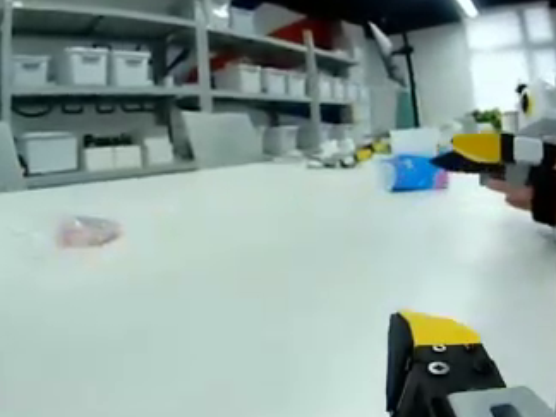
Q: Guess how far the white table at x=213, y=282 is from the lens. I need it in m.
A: 0.32
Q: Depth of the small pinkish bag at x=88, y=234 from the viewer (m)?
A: 0.44
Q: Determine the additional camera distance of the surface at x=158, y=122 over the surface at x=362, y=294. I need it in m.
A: 2.73
